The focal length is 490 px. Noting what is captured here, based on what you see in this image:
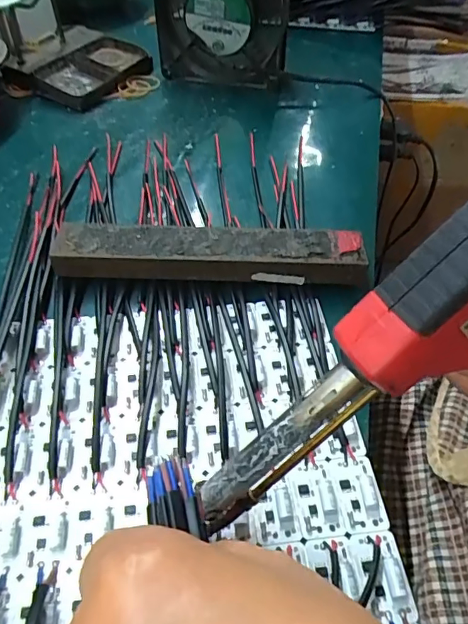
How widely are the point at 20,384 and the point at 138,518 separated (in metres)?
0.099

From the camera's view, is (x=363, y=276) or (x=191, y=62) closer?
(x=363, y=276)

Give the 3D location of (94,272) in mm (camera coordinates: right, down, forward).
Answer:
(-87, -24, 305)

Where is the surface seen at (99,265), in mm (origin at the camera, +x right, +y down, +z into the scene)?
(-82, -28, 301)

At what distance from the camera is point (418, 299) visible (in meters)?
0.157

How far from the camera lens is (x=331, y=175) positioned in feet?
1.295

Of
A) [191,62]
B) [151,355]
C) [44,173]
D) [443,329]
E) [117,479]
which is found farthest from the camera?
[191,62]

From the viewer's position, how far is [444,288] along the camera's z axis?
153mm

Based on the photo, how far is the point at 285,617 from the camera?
11.2 centimetres

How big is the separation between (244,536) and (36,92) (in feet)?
1.478

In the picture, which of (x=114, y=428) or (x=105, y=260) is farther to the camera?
(x=105, y=260)

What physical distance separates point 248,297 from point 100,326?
0.295 feet

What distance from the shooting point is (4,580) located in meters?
0.201

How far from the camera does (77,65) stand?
1.629 feet

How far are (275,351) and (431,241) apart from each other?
0.426 feet

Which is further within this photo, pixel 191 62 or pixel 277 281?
pixel 191 62

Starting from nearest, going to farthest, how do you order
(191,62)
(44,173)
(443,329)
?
(443,329)
(44,173)
(191,62)

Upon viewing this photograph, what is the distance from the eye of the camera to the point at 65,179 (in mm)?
389

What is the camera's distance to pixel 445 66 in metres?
1.173

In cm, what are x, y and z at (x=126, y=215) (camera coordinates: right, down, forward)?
(-7.8, -7.0, 35.8)

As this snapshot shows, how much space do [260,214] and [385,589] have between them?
0.812 ft

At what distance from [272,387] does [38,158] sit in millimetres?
287

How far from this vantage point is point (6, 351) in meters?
0.275
